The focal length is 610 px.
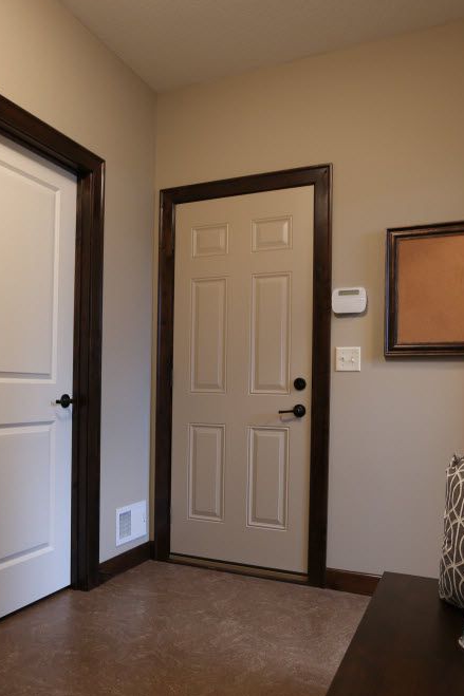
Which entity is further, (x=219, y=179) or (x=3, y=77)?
(x=219, y=179)

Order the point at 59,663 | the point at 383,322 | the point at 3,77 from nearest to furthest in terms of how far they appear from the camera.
the point at 59,663 → the point at 3,77 → the point at 383,322

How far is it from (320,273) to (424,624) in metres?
2.03

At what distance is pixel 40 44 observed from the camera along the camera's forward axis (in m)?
2.66

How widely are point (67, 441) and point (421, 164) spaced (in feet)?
7.05

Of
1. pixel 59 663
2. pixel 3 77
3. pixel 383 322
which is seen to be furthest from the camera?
pixel 383 322

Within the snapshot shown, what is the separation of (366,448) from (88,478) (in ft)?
4.49

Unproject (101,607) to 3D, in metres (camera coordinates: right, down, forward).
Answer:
(-0.58, 1.17, 2.61)

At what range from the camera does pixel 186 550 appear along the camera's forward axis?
3.36 m

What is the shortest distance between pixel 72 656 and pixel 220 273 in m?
2.07

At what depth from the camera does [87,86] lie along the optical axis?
2.98 meters

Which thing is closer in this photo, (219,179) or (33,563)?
(33,563)

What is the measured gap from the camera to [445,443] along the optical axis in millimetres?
2855

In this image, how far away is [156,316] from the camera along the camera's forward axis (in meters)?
3.50

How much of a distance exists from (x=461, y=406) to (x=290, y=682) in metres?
1.48

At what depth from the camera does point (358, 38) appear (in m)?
3.12

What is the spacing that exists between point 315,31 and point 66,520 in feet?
8.67

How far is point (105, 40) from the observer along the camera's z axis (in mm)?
3105

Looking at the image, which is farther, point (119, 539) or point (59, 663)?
point (119, 539)

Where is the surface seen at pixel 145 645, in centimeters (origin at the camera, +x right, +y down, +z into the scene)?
(-33, 114, 224)

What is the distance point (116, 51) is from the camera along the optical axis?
10.5ft

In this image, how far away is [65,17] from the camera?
2.84 metres

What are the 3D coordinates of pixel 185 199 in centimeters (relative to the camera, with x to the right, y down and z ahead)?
(-27, -84, 350)
